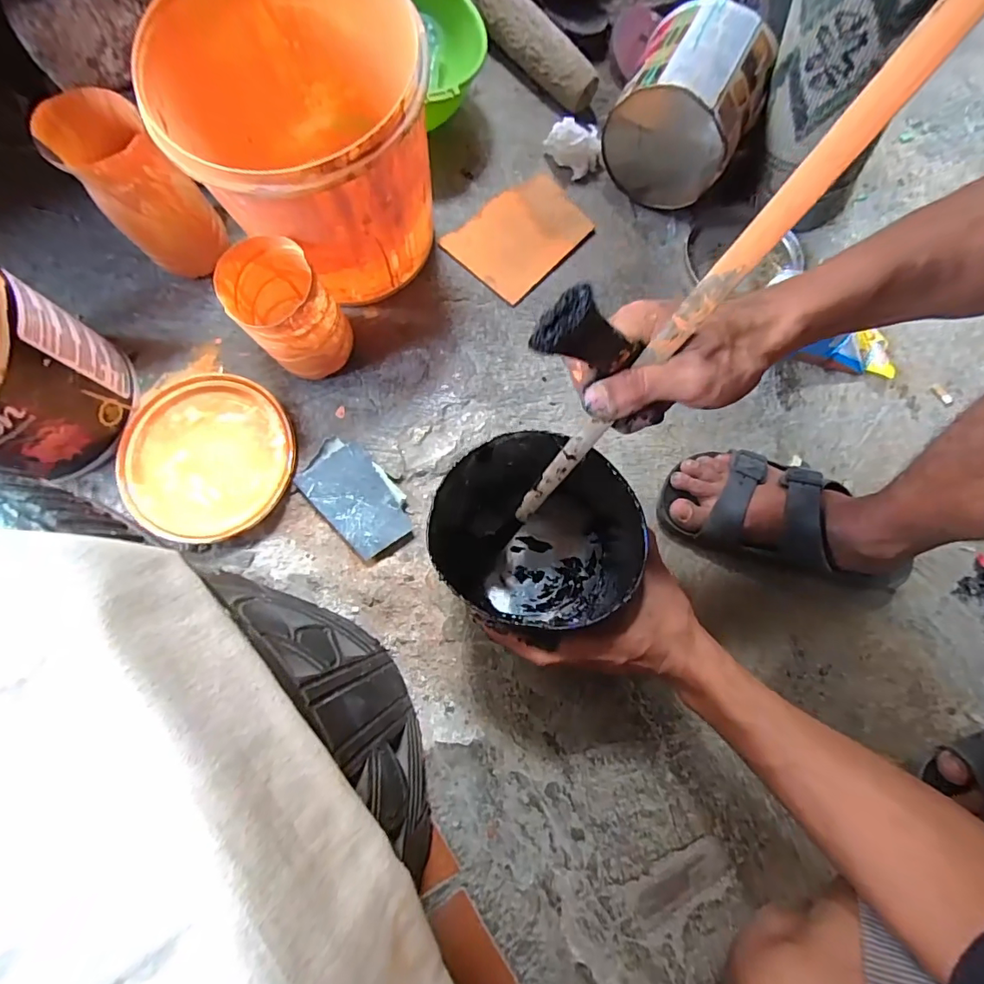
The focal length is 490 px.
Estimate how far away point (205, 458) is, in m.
0.512
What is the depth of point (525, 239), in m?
0.602
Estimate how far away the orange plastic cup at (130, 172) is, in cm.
50.0
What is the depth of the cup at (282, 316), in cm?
48.7
